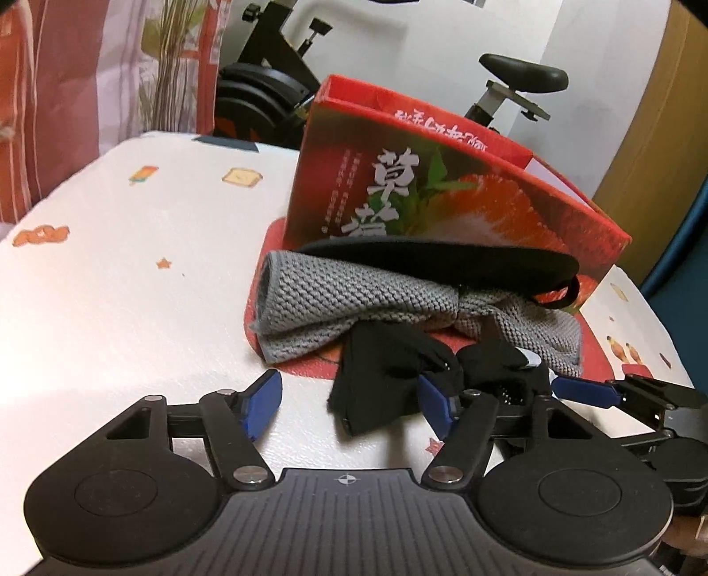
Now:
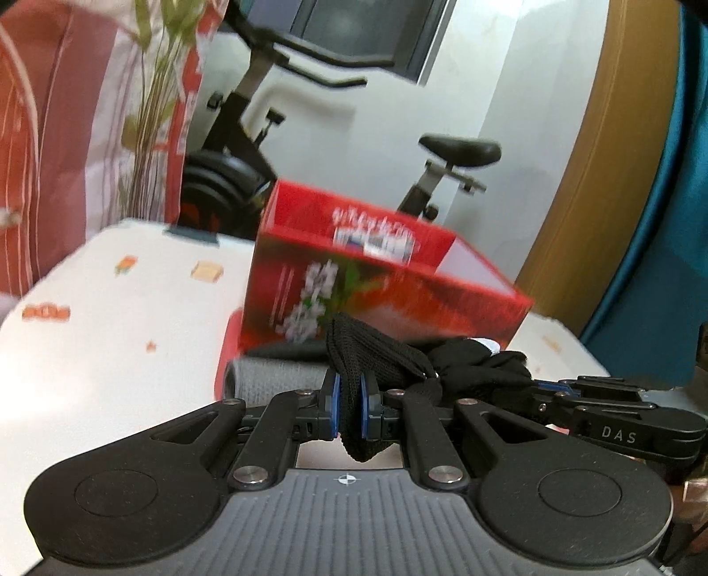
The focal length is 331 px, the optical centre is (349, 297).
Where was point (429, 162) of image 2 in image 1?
[491, 81]
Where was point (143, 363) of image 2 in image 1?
[152, 285]
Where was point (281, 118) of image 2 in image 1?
[327, 27]
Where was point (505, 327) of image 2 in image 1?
[601, 261]
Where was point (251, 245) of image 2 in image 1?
[297, 147]
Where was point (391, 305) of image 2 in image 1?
[483, 214]
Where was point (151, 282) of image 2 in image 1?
[172, 190]
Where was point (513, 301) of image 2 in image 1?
[613, 231]
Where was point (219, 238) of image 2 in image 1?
[258, 146]
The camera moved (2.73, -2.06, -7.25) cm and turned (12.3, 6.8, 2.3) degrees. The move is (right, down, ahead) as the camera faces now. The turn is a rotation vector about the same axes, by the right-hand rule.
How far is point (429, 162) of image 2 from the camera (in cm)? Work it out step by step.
Same point in image 1: (491, 81)
Lens distortion: too large to triangulate
Estimated depth ≈ 87.1 cm
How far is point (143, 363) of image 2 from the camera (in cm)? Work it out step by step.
Same point in image 1: (152, 285)
Lens distortion: too large to triangulate
Estimated depth ≈ 24.7 cm
